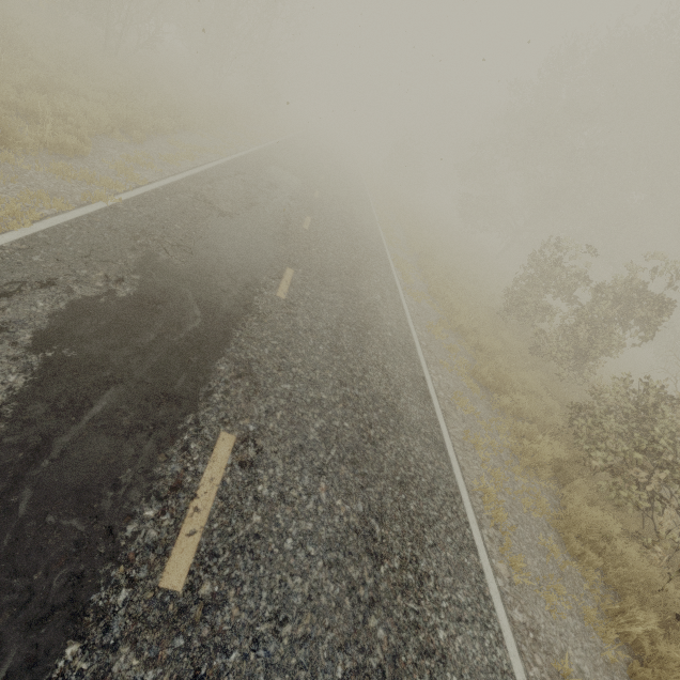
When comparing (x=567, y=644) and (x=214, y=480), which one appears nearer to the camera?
(x=214, y=480)

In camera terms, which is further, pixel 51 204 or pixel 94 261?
pixel 51 204

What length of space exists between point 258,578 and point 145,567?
0.89 meters

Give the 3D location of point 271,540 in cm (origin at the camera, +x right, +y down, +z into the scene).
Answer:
(-64, 187, 318)

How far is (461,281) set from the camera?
17187mm

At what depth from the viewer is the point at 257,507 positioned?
3.35m

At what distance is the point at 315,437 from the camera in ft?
14.5

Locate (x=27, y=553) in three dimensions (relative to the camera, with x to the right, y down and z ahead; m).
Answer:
(-2.14, 1.46, 2.33)

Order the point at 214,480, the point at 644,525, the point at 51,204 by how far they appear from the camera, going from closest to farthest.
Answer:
the point at 214,480
the point at 51,204
the point at 644,525

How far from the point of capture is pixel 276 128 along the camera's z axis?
2863 cm

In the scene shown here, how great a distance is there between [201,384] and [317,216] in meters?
10.0

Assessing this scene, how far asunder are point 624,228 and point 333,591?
3414cm

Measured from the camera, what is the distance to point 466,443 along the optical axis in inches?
260

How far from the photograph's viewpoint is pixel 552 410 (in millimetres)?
9600

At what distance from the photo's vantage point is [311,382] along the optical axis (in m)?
5.24

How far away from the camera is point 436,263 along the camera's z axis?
1836cm

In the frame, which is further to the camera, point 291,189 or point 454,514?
point 291,189

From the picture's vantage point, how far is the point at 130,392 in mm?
3618

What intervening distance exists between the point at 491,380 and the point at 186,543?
8.16 m

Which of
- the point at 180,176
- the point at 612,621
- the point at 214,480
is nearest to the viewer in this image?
the point at 214,480

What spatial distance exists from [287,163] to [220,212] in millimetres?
11313

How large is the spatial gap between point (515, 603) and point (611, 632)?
1.80 meters

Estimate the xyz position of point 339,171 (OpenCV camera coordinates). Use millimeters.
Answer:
(-23, -12727, 25860)
